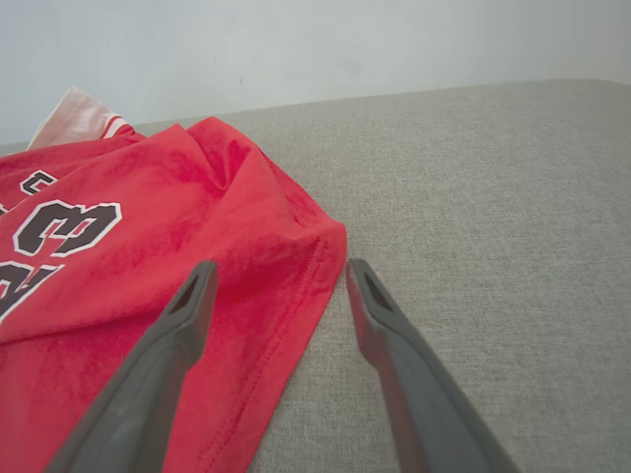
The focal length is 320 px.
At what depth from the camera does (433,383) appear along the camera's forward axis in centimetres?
6.5

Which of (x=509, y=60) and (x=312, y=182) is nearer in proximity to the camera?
(x=312, y=182)

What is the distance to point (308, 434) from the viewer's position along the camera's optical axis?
118 millimetres

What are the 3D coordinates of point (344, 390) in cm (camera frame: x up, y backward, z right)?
(-6.4, -12.9, 1.2)

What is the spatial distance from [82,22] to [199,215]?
1.661ft

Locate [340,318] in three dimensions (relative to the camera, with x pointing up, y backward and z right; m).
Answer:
(-0.040, -0.153, 0.012)

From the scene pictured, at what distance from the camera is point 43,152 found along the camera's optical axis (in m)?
0.259

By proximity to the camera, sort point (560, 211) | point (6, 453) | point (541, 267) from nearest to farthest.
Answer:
point (6, 453) → point (541, 267) → point (560, 211)

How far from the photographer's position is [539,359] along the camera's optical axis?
0.431ft

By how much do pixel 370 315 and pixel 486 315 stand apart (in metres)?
0.089

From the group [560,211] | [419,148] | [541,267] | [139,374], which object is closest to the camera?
[139,374]

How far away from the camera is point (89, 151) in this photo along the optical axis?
0.264 m

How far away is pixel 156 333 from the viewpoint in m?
0.075

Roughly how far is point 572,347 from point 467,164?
0.136 meters

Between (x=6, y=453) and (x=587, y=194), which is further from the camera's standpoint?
(x=587, y=194)

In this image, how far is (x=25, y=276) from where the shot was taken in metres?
0.167

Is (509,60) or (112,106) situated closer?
(509,60)

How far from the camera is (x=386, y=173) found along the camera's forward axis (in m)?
0.230

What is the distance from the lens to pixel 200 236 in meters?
0.170

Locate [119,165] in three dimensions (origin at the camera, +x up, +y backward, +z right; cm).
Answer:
(5.2, -22.6, -14.2)

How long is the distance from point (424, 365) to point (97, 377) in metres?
0.141

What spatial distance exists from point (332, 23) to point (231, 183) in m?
0.381

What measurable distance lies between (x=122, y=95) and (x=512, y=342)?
637mm
